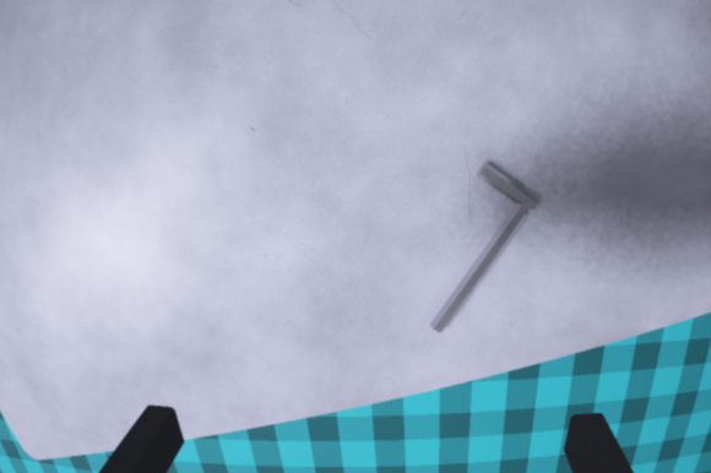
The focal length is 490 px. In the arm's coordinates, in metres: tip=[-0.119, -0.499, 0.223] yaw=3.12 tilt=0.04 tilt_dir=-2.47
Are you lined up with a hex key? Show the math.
Hex key: at (492, 246)
Spot straight below the gripper: (380, 270)
Error right in the image ≈ 0.051 m
Error up in the image ≈ 0.012 m
Image right, in the arm's axes = (cos(yaw), sin(yaw)) = (cos(3.12), sin(3.12)) = (-1.000, 0.022)
Image up, in the arm's axes = (-sin(yaw), cos(yaw)) = (-0.022, -1.000)
Move = error right × image right + error up × image up = 0.051 × (-1.000, 0.022) + 0.012 × (-0.022, -1.000) = (-0.051, -0.011) m
Goal = tip + move = (-0.119, -0.499) + (-0.051, -0.011) = (-0.170, -0.510) m
Length of the move = √((-0.051)² + (-0.011)²) = 0.052 m
Lined up (within 0.02 m)? 0.052 ≥ 0.02, so no
